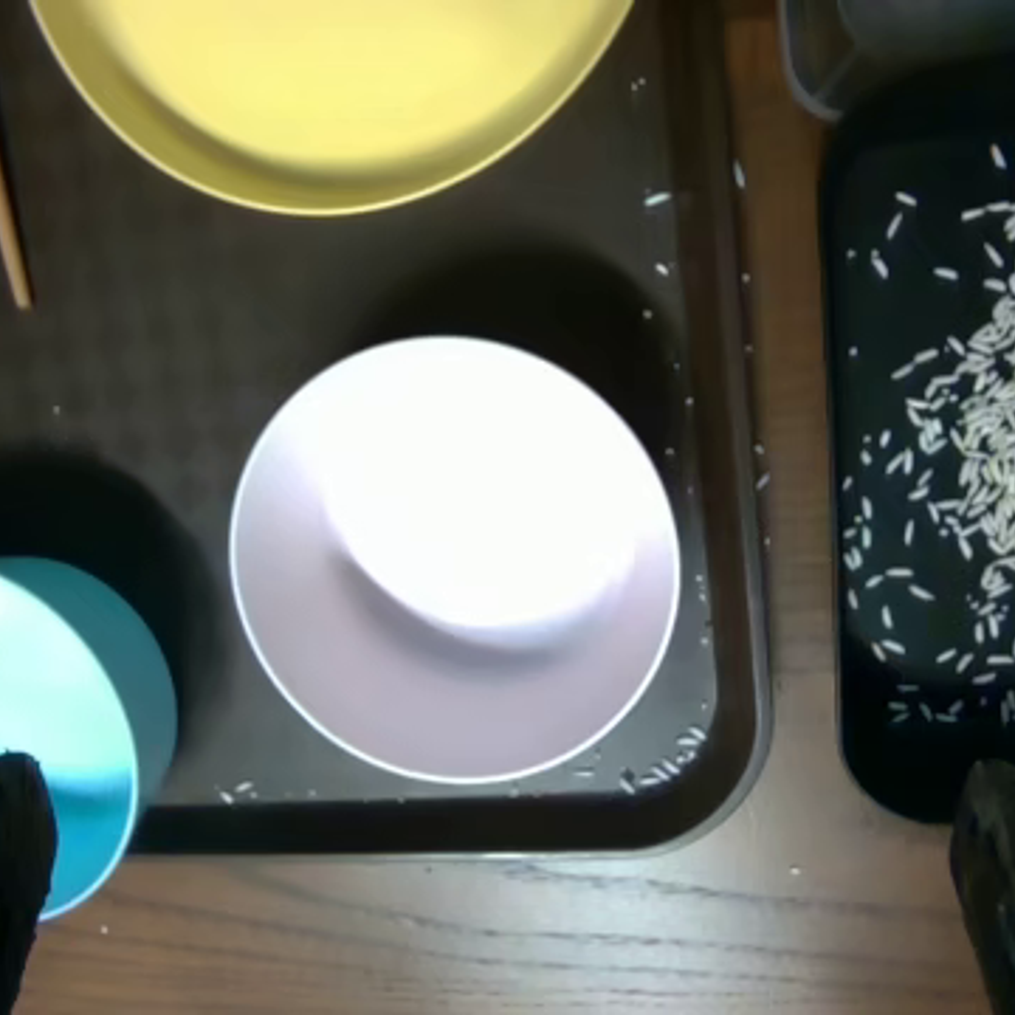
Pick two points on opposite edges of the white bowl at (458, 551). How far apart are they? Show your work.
Real span ≈ 12.0 cm
Edge pixels: (229, 559), (678, 559)
Span in pixels = 678 - 229 = 449 px
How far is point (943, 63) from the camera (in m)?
0.234
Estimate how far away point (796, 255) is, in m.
0.252
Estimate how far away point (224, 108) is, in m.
0.270
